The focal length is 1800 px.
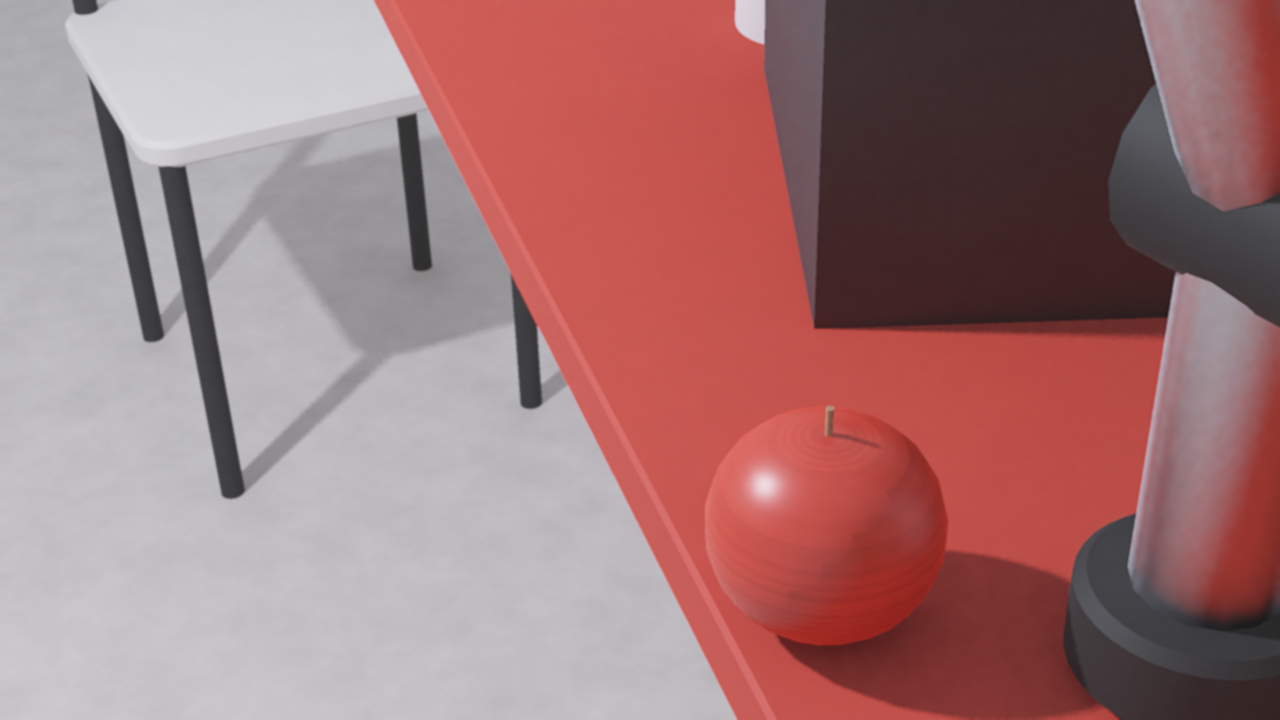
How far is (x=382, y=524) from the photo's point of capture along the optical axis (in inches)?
80.38

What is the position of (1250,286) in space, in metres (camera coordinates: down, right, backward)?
(-0.019, 0.159, -0.467)

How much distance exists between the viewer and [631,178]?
86.6 centimetres

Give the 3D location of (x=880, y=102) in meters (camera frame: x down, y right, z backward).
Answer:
(-0.099, 0.093, -0.694)

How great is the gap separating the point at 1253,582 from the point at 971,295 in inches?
9.27

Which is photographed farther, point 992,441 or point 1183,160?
point 992,441

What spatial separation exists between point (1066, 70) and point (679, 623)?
1.270m

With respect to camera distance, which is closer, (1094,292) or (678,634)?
(1094,292)

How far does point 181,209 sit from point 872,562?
4.772 ft

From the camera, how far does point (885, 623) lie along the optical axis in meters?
0.565

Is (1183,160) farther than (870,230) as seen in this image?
No

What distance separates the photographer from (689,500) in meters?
0.656

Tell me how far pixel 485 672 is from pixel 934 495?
52.10 inches

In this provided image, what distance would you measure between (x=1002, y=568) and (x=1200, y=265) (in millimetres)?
173

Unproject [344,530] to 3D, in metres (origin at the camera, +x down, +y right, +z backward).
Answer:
(0.193, -0.334, -2.034)

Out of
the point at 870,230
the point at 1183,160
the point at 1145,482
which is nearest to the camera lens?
the point at 1183,160

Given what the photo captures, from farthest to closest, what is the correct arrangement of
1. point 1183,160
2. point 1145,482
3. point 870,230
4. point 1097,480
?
point 870,230
point 1097,480
point 1145,482
point 1183,160

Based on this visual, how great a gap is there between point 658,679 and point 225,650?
0.454m

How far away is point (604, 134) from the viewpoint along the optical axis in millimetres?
906

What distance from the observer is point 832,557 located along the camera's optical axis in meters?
0.547

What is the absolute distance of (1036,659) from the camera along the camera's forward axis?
582mm

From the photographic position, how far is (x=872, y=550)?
54.8 cm

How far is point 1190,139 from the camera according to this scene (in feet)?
1.487
